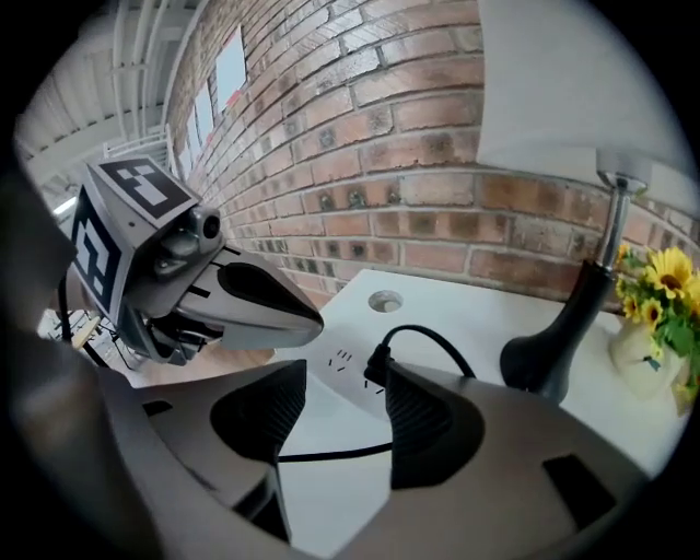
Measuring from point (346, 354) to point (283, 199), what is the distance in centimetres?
41.9

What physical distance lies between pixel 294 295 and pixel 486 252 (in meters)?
0.29

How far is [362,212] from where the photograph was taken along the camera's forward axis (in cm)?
31.1

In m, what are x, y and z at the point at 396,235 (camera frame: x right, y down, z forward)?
(0.090, -0.079, 0.298)

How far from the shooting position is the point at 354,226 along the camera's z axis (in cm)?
33.7

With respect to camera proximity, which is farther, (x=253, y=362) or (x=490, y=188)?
(x=253, y=362)

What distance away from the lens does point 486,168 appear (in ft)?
0.54

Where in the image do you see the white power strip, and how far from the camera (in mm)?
(339,363), 159 mm

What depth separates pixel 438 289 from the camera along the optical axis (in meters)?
0.27

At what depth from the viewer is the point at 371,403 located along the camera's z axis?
0.374 ft

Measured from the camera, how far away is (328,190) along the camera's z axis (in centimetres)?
32.4

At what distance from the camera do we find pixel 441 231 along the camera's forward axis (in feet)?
0.81

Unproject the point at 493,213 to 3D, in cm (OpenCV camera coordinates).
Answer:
(21.5, -9.5, 18.8)

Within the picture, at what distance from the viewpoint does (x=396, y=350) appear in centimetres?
18.2

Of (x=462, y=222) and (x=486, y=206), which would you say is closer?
(x=486, y=206)

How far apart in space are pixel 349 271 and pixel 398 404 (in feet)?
1.12

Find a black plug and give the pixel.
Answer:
(376, 366)

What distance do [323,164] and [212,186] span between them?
733 mm
